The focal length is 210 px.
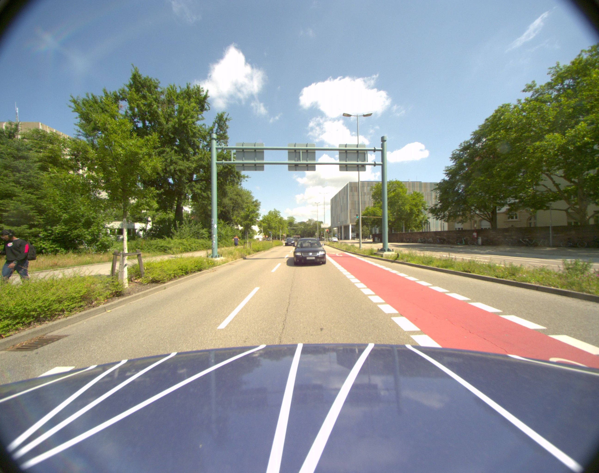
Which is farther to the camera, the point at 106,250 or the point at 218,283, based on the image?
the point at 106,250

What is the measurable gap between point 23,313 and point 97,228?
43.1 feet

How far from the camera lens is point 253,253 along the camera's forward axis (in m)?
18.6

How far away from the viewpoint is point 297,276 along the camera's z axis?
9.00 metres

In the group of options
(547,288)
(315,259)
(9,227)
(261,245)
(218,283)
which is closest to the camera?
(547,288)

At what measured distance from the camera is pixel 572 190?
2464 centimetres

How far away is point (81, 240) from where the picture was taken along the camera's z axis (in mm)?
14603

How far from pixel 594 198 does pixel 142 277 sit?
42993mm

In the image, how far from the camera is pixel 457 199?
27.2 meters

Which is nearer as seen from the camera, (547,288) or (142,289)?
(547,288)

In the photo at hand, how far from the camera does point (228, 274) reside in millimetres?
9782

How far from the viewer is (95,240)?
13.6 metres

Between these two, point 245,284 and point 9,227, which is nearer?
point 245,284

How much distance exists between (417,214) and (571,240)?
29895 millimetres

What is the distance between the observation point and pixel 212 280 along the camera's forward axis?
28.0ft

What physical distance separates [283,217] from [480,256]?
66.8m

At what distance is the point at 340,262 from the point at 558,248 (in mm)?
24510

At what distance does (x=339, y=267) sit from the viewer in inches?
423

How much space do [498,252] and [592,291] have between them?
68.8 ft

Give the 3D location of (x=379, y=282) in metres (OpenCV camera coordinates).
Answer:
(2.68, 1.49, 7.16)

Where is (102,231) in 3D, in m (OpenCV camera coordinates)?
(-12.87, -0.47, 13.66)

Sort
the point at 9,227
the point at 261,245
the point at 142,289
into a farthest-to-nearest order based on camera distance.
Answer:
1. the point at 261,245
2. the point at 9,227
3. the point at 142,289

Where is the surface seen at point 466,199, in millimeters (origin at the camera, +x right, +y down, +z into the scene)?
(20994, -4918, 26615)
